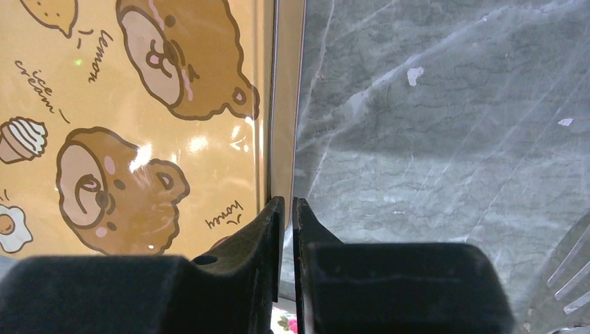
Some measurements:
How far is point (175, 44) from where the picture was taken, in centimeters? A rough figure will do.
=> 11
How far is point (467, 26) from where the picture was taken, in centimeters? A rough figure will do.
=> 14
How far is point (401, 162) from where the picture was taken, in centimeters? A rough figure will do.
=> 17
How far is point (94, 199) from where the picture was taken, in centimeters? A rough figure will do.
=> 16
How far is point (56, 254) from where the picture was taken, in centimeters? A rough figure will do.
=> 18
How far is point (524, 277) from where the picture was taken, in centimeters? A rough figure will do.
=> 18
